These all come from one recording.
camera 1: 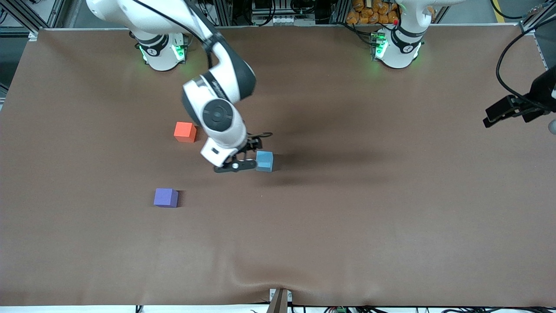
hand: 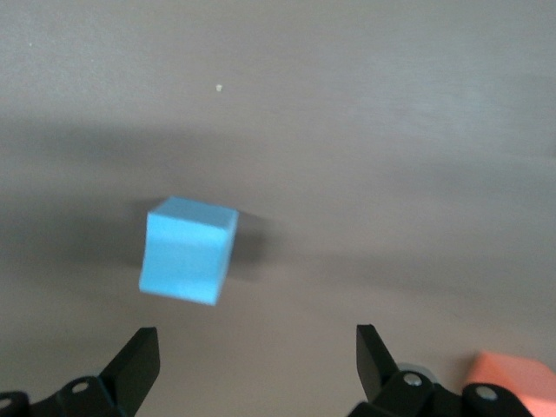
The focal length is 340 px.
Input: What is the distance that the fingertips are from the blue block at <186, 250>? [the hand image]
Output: about 9.6 cm
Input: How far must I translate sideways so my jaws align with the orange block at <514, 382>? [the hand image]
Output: right by 22.7 cm
